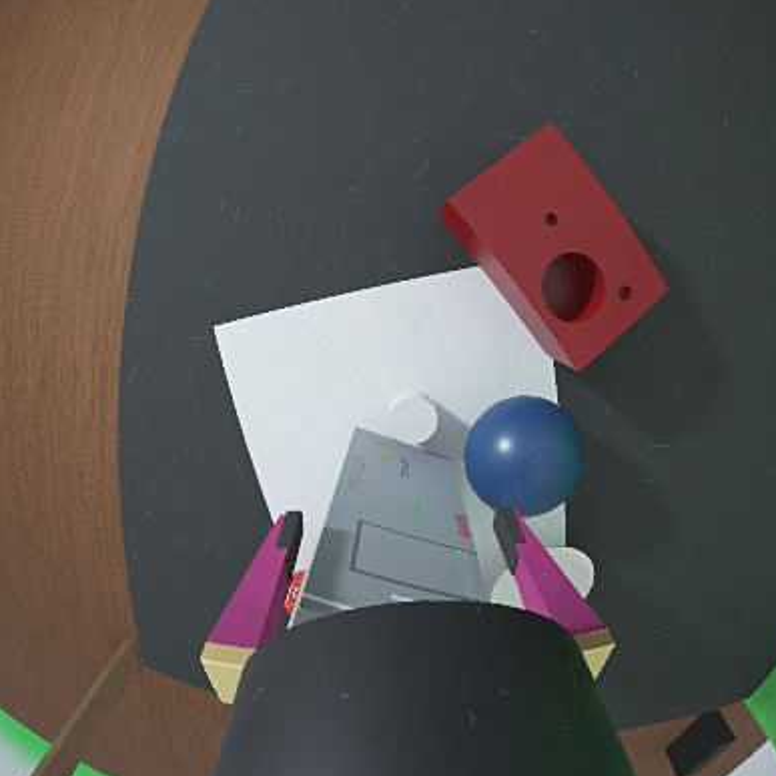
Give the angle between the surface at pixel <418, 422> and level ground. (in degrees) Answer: roughly 0°
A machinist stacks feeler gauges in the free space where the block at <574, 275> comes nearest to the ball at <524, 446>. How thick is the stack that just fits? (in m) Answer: roughly 0.02 metres
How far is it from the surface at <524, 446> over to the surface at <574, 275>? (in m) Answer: roughly 0.10 metres
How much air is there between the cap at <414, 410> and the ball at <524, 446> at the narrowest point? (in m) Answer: roughly 0.02 metres
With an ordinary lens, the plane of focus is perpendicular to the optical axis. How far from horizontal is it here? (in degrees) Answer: roughly 14°
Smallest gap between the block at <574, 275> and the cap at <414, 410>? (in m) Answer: roughly 0.07 metres
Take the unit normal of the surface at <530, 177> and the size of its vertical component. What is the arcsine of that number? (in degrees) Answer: roughly 90°
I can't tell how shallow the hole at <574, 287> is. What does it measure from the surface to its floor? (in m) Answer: roughly 0.03 metres
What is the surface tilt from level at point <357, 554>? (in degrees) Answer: roughly 90°
